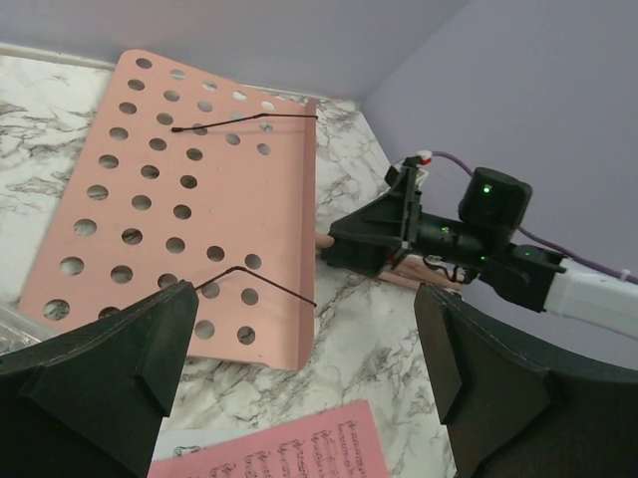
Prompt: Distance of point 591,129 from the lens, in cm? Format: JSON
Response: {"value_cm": 67.0}

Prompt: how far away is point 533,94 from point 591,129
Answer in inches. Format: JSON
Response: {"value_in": 4.7}

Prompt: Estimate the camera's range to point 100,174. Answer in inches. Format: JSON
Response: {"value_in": 16.3}

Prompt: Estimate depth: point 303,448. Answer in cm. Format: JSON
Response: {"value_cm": 44.3}

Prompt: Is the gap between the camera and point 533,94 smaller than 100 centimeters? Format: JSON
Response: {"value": true}

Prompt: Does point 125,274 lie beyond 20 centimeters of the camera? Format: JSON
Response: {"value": true}

